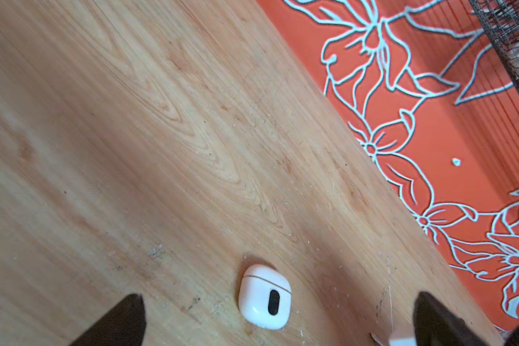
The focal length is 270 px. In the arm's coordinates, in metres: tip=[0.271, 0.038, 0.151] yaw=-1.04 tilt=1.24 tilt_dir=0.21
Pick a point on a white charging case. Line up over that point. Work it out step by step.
White charging case: at (266, 289)
Going straight down, the gripper lands at: (123, 340)
Offset right in the picture ≈ 0.101 m
Offset up in the picture ≈ 0.039 m
Picture right, in the arm's axes = (cos(yaw), sin(yaw)) = (cos(-1.04), sin(-1.04)) = (0.506, -0.862)
Picture up, in the arm's axes = (-sin(yaw), cos(yaw)) = (0.862, 0.506)
Move = offset right * picture right + offset up * picture up = 0.101 * (0.506, -0.862) + 0.039 * (0.862, 0.506) = (0.085, -0.067) m
Goal = tip + move = (0.271, 0.038) + (0.085, -0.067) = (0.356, -0.029) m
Length of the move = sqrt(0.085^2 + (-0.067)^2) = 0.108 m
Lined up to begin with (within 0.02 m)? 0.108 >= 0.02, so no
